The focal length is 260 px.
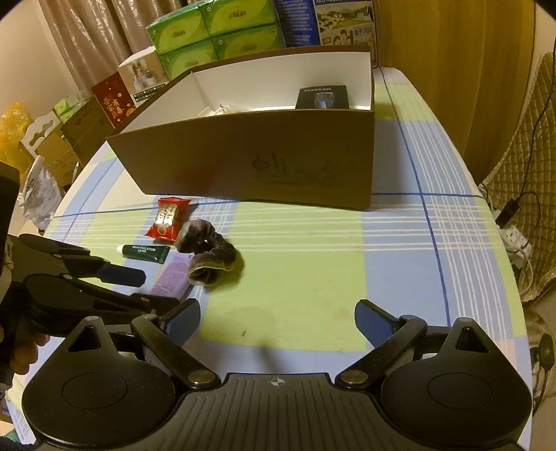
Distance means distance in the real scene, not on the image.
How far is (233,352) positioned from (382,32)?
70.7 cm

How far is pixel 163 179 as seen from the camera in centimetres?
33.2

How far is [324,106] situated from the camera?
33.3 centimetres

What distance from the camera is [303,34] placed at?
0.376 meters

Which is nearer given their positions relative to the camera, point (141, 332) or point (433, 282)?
point (141, 332)

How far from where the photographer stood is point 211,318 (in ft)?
0.774

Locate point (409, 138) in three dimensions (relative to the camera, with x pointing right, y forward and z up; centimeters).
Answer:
(19.8, 33.1, 15.3)

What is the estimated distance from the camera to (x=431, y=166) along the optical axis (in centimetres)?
29.1

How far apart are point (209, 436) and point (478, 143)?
96.3 cm

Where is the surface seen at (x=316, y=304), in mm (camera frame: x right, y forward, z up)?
(35, 223, -57)

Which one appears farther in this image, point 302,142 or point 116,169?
point 116,169

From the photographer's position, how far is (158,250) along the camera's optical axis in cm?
29.6

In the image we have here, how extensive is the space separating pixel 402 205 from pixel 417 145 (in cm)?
12.9

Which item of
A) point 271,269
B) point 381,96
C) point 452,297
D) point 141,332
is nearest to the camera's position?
point 141,332

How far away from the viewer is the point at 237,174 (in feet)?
0.931

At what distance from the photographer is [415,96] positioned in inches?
15.86

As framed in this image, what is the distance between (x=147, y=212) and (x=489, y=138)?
969 mm

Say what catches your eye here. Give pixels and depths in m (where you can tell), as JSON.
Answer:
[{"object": "power strip", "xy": [517, 239]}, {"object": "dark small box", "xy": [321, 97], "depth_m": 0.353}, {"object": "large brown cardboard box", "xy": [263, 160], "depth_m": 0.255}]
